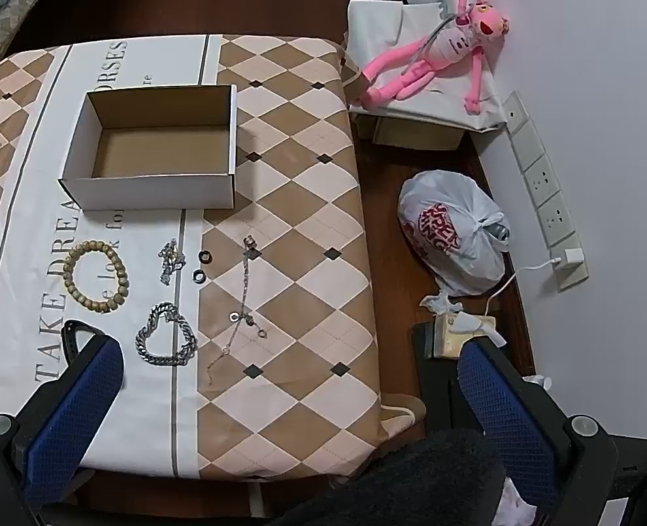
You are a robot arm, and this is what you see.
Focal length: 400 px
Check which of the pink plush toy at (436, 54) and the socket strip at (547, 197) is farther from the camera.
pink plush toy
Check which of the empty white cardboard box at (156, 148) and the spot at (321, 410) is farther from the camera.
empty white cardboard box at (156, 148)
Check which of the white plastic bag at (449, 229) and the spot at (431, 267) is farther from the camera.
spot at (431, 267)
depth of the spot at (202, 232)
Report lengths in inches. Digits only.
16.3
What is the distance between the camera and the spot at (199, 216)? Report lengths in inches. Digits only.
16.6
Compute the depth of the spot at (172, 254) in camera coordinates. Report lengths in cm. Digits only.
40.0
